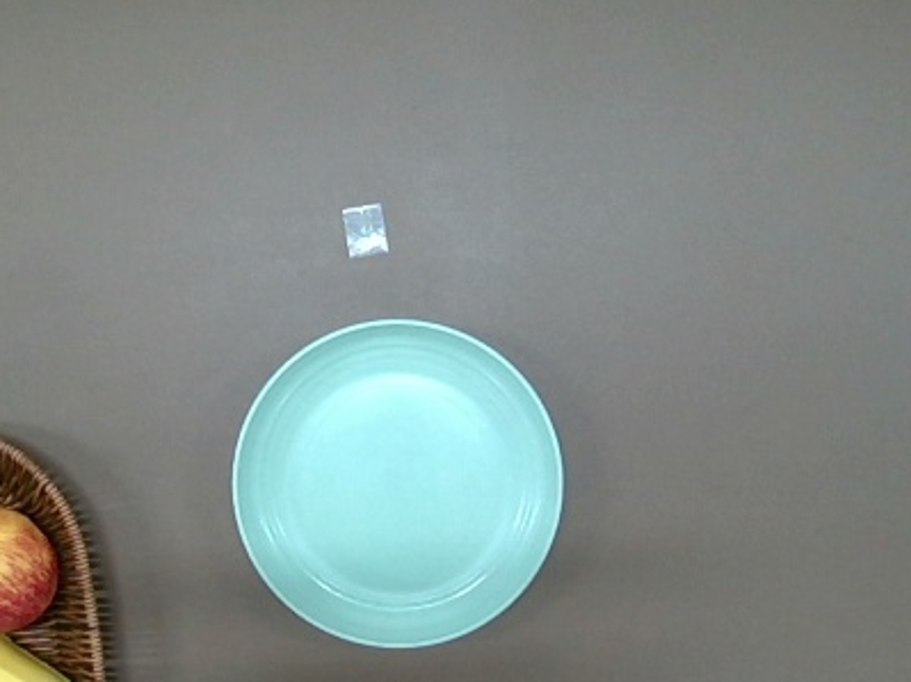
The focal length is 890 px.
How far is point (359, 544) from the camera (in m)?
0.552
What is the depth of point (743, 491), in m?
0.539
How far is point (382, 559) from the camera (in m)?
0.552
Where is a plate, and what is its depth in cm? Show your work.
Pixel: (398, 466)
Edges: (234, 483), (562, 483)
Size in the image = 562 - 234 = 328 px
Actual size ~ 19.7 cm
Depth = focal length * actual size / size in the image = 890 * 19.7 / 328 = 53.5 cm
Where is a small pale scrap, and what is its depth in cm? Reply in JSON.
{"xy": [364, 220], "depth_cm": 53.7}
